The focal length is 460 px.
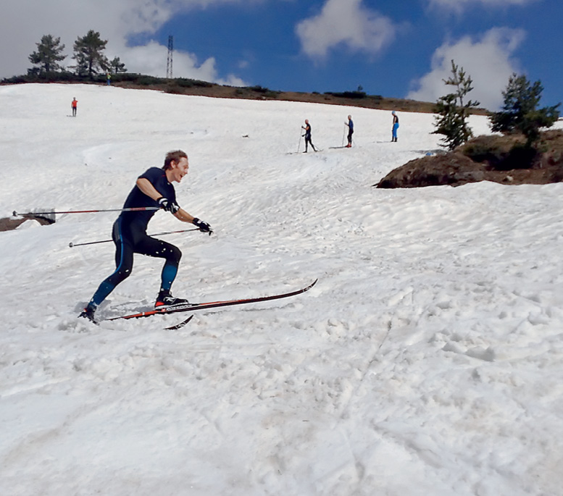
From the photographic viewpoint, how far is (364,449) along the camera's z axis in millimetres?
3135

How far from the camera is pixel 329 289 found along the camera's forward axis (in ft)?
22.3

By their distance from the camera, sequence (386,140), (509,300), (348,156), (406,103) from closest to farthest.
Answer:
(509,300), (348,156), (386,140), (406,103)

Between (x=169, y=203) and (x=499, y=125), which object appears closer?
(x=169, y=203)

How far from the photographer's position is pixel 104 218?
48.5 feet

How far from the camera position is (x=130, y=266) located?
575 cm

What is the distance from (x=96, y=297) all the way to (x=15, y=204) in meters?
15.6

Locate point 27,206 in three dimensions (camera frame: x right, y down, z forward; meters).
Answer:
(-10.07, -1.64, 18.38)

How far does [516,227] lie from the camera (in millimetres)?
8914

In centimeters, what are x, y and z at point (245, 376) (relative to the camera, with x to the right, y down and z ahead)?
(-32, 114, 412)

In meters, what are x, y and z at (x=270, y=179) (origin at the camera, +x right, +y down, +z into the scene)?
(-0.44, -2.78, 18.70)

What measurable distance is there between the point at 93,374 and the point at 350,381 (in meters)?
2.29

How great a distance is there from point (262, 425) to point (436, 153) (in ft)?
67.1

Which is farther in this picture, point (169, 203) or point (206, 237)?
point (206, 237)

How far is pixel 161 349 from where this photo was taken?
4.64m

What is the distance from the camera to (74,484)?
2814 mm

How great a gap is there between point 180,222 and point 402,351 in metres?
10.8

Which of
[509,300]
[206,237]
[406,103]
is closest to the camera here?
[509,300]

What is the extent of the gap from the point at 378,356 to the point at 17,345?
149 inches

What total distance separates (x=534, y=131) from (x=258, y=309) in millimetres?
12016

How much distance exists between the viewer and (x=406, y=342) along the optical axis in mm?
4703

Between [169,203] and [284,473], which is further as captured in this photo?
[169,203]

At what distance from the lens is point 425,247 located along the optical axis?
8.83 metres
